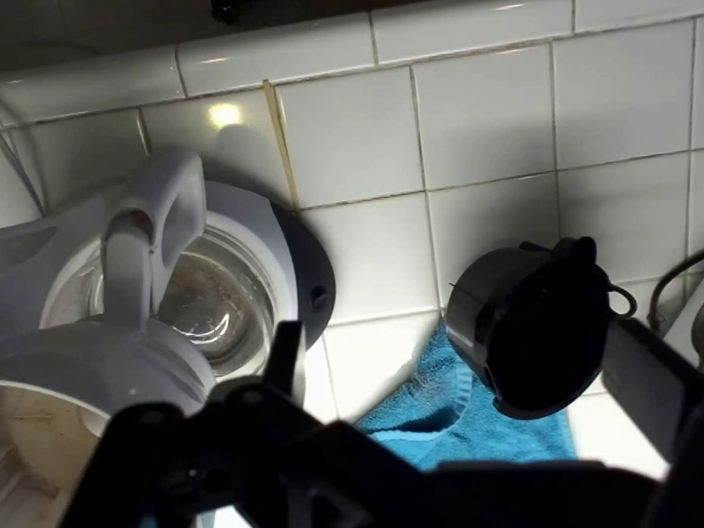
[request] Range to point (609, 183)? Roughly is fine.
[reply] ~477 mm
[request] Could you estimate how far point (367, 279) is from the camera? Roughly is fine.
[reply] ~508 mm
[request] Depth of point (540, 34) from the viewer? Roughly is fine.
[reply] ~440 mm
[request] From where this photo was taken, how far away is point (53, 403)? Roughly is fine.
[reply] ~303 mm
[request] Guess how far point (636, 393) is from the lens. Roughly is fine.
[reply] ~142 mm
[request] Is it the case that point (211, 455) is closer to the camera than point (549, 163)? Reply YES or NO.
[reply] YES
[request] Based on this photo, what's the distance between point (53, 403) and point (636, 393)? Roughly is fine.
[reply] ~288 mm
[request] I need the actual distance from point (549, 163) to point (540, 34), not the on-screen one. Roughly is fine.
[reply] ~102 mm
